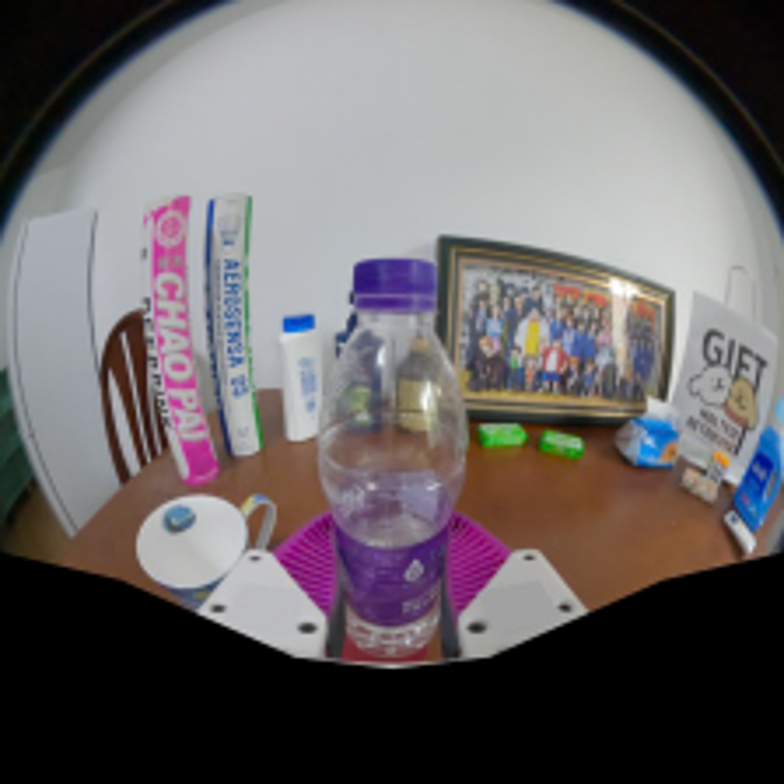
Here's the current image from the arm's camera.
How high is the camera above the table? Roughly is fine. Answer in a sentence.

The lens's height over the table is 27 centimetres.

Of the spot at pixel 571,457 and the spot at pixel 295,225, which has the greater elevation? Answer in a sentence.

The one that's higher is the spot at pixel 295,225.

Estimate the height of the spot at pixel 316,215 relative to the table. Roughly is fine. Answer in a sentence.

Relative to the table, the height of the spot at pixel 316,215 is 40 centimetres.

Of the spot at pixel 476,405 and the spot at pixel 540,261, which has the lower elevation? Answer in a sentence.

The one that's lower is the spot at pixel 476,405.

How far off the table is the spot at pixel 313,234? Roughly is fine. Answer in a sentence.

Measured up from the table, the spot at pixel 313,234 is at 36 centimetres.

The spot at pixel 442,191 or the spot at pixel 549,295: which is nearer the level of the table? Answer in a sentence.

Of the spot at pixel 442,191 and the spot at pixel 549,295, the spot at pixel 549,295 is lower.

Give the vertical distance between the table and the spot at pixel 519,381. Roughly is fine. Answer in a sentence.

Measured up from the table, the spot at pixel 519,381 is at 9 centimetres.

